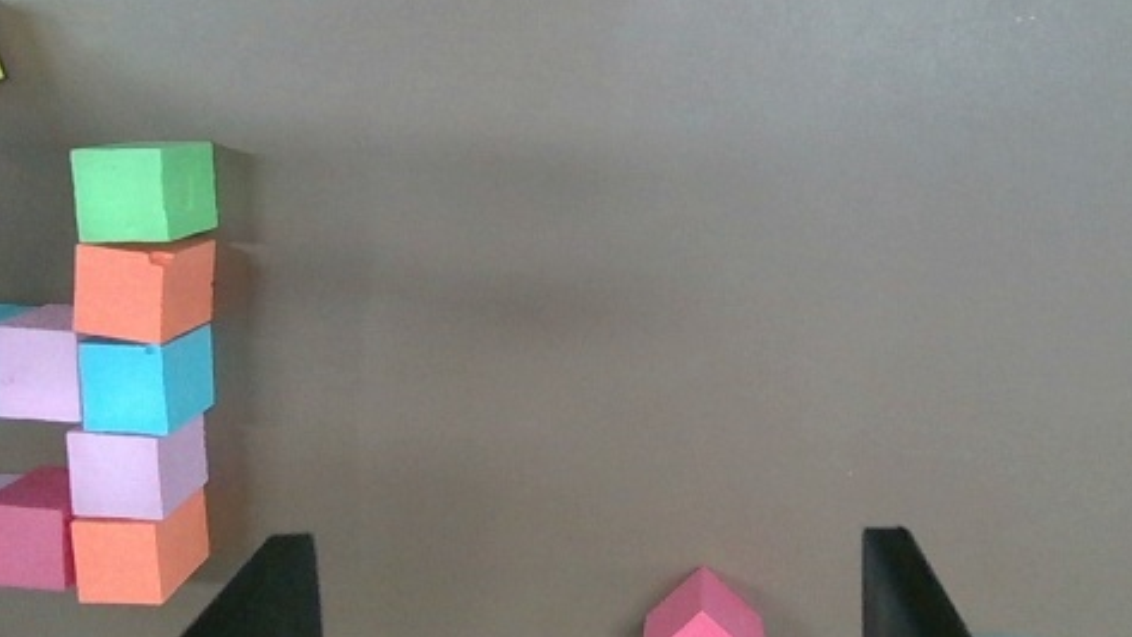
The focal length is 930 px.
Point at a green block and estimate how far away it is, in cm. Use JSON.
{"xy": [151, 190], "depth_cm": 57.5}
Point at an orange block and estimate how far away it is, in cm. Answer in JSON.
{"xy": [130, 561], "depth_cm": 61.7}
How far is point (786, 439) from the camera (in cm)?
64.0
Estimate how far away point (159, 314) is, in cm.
58.9
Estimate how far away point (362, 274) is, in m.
0.642
